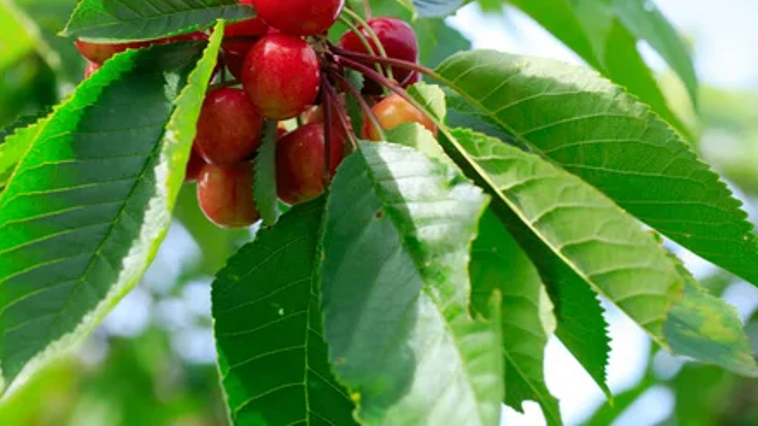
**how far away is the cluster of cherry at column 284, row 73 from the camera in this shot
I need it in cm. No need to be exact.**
33 cm

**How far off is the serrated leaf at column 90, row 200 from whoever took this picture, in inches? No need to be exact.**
12 in

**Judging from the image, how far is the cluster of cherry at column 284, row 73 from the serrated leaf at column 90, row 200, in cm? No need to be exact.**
5 cm

